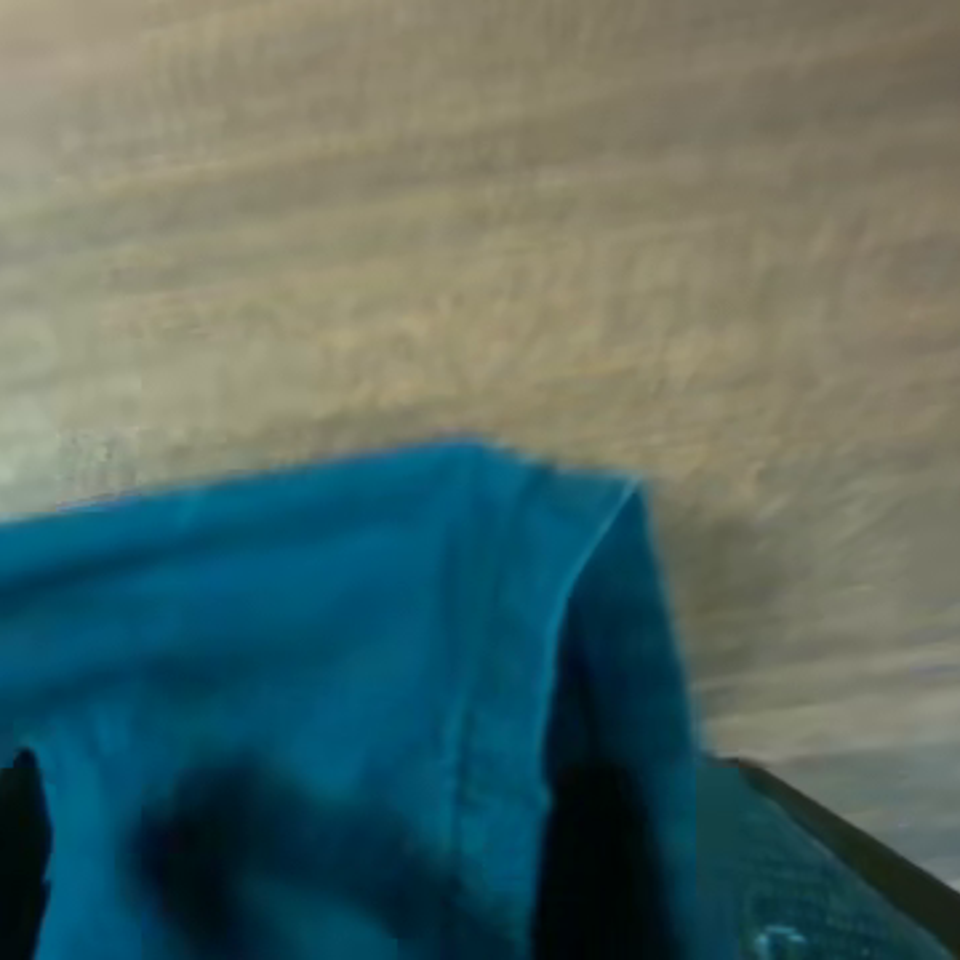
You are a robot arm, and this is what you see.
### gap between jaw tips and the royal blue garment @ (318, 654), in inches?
1.5 inches

